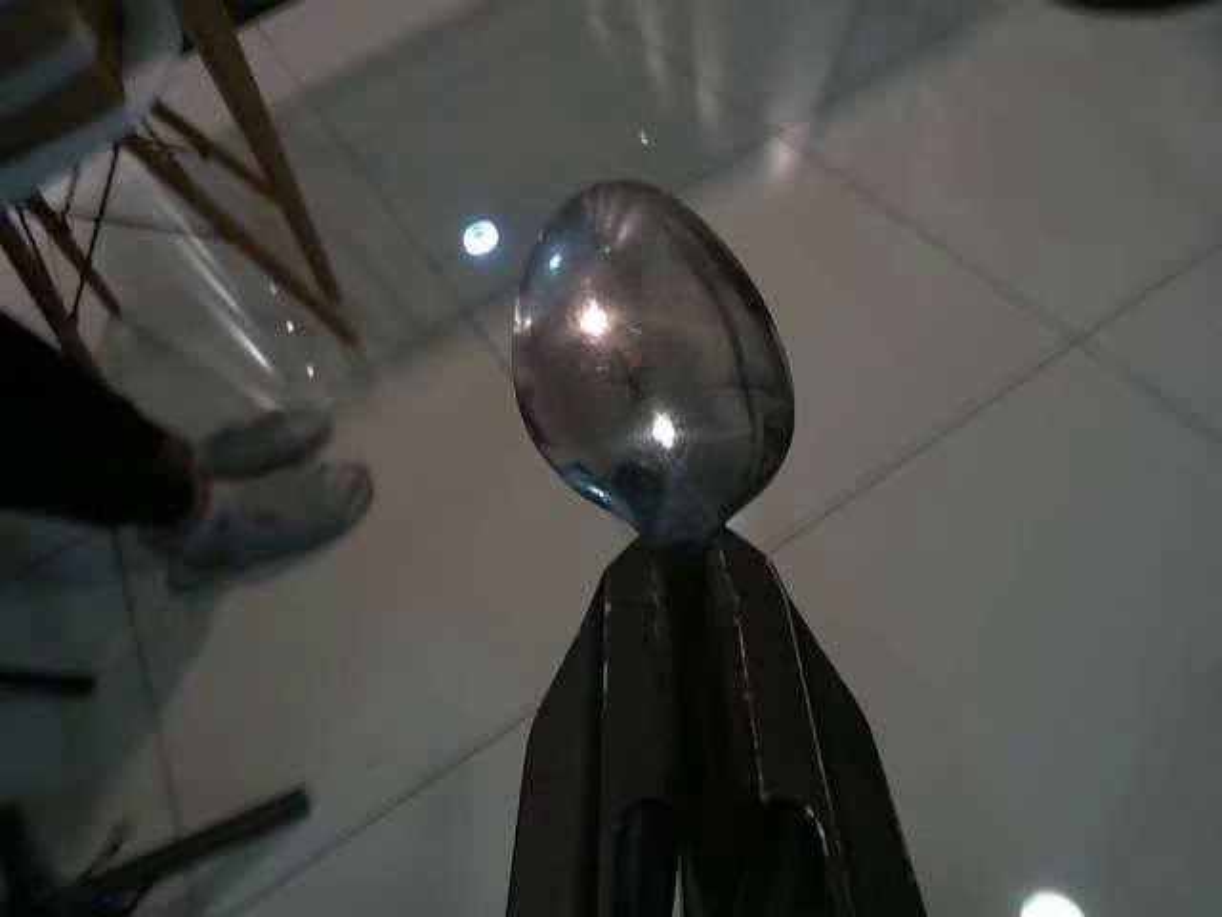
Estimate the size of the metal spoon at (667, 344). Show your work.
True size ≈ 4.0 cm
Opposite edges: (541, 451), (748, 276)
Size in the image = √((748 - 541)² + (451 - 276)²) = 271 px
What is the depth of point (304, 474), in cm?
98.6
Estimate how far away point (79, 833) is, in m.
0.848
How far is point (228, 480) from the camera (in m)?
0.984
